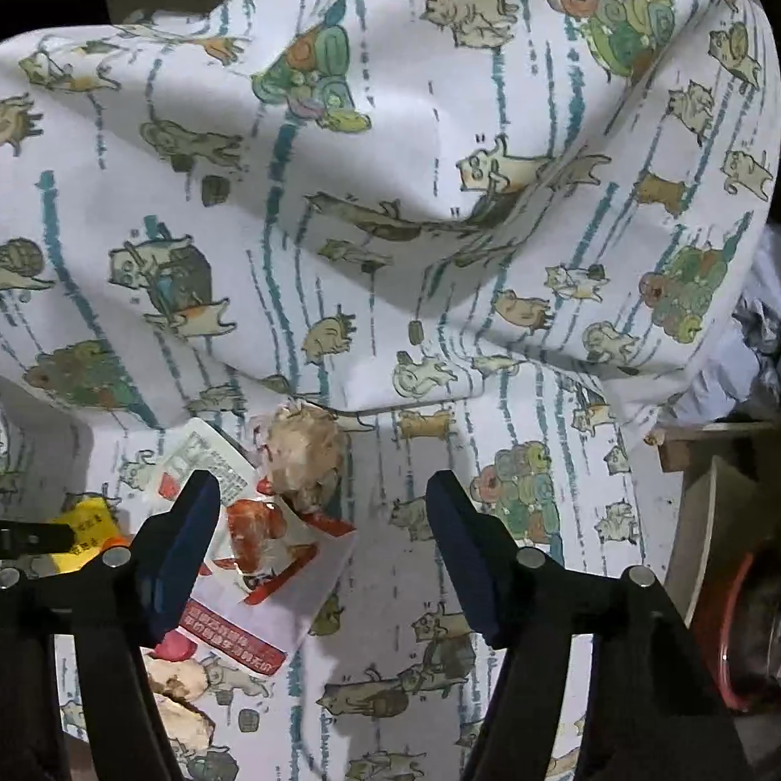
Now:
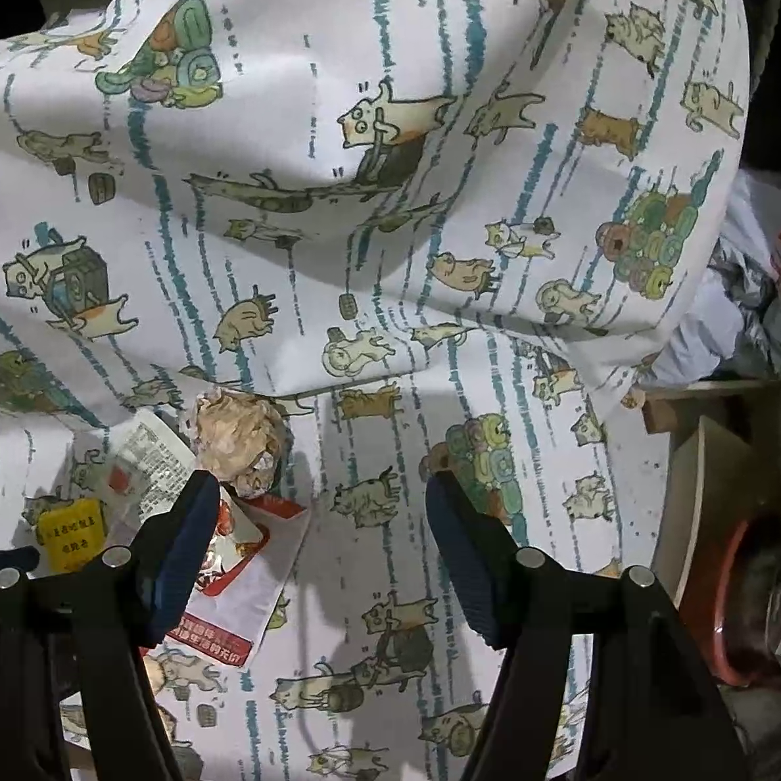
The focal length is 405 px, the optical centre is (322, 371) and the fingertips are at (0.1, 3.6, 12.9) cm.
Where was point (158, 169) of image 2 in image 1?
[283, 182]
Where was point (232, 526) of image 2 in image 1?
[285, 529]
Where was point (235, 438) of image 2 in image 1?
[309, 450]
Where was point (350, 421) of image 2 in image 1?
[408, 440]
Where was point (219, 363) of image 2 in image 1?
[303, 374]
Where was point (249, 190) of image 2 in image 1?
[369, 216]
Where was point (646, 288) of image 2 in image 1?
[678, 333]
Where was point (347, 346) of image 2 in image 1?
[415, 370]
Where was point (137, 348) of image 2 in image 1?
[225, 352]
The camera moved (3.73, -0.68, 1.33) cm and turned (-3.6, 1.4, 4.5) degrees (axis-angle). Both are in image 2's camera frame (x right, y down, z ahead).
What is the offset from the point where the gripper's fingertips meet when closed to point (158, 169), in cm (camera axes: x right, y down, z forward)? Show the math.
In image 1: (283, 182)
Lens distortion: too large to triangulate
Estimated depth ~ 13.1 cm
Right of the camera ~ -6.2 cm
Down from the camera ~ -7.7 cm
From the fingertips = (right, down, depth) - fingertips = (-6.2, -7.7, 13.1) - (0.1, 3.6, 12.9) = (-6.3, -11.3, 0.2) cm
Would the fingertips close on that exact spot? no
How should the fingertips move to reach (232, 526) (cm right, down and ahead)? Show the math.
In image 1: (285, 529)
Lens distortion: too large to triangulate
Estimated depth ~ 22.0 cm
Right of the camera ~ -5.2 cm
Down from the camera ~ 9.0 cm
From the fingertips = (right, down, depth) - fingertips = (-5.2, 9.0, 22.0) - (0.1, 3.6, 12.9) = (-5.3, 5.4, 9.1) cm
Would the fingertips close on that exact spot? no
